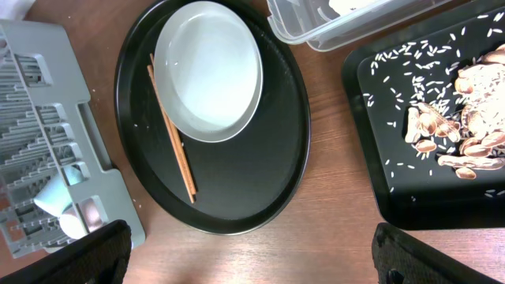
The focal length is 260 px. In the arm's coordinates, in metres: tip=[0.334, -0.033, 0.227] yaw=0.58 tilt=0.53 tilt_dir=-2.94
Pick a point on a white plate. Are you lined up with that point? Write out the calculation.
White plate: pixel (207, 59)
Going straight down, the gripper lands at: (348, 129)
Gap right in the picture ≈ -0.196 m
Gap up in the picture ≈ 0.083 m
Picture right, in the arm's axes = (cos(yaw), sin(yaw)) = (cos(0.58), sin(0.58)) = (0.836, 0.548)
Picture up, in the arm's axes = (-sin(yaw), cos(yaw)) = (-0.548, 0.836)
Move = gap right × picture right + gap up × picture up = -0.196 × (0.836, 0.548) + 0.083 × (-0.548, 0.836) = (-0.209, -0.038) m
Target = tip + move = (0.334, -0.033) + (-0.209, -0.038) = (0.125, -0.071) m
Distance to move = √((-0.209)² + (-0.038)²) = 0.212 m
Lined up (within 0.02 m)? 0.212 ≥ 0.02, so no
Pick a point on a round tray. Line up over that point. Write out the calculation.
Round tray: pixel (248, 168)
Going straight down, the gripper lands at: (348, 129)
Gap right in the picture ≈ -0.133 m
Gap up in the picture ≈ -0.071 m
Picture right, in the arm's axes = (cos(yaw), sin(yaw)) = (cos(0.58), sin(0.58)) = (0.836, 0.548)
Picture up, in the arm's axes = (-sin(yaw), cos(yaw)) = (-0.548, 0.836)
Move = gap right × picture right + gap up × picture up = -0.133 × (0.836, 0.548) + (-0.071) × (-0.548, 0.836) = (-0.072, -0.132) m
Target = tip + move = (0.334, -0.033) + (-0.072, -0.132) = (0.262, -0.165) m
Distance to move = √((-0.072)² + (-0.132)²) = 0.150 m
Lined up before moving (within 0.02 m)? 0.150 ≥ 0.02, so no
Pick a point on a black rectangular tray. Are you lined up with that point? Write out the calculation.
Black rectangular tray: pixel (437, 201)
Going straight down, the gripper lands at: (348, 129)
Gap right in the picture ≈ 0.096 m
Gap up in the picture ≈ -0.067 m
Picture right, in the arm's axes = (cos(yaw), sin(yaw)) = (cos(0.58), sin(0.58)) = (0.836, 0.548)
Picture up, in the arm's axes = (-sin(yaw), cos(yaw)) = (-0.548, 0.836)
Move = gap right × picture right + gap up × picture up = 0.096 × (0.836, 0.548) + (-0.067) × (-0.548, 0.836) = (0.117, -0.003) m
Target = tip + move = (0.334, -0.033) + (0.117, -0.003) = (0.451, -0.036) m
Distance to move = √(0.117² + (-0.003)²) = 0.117 m
Lined up (within 0.02 m)? 0.117 ≥ 0.02, so no
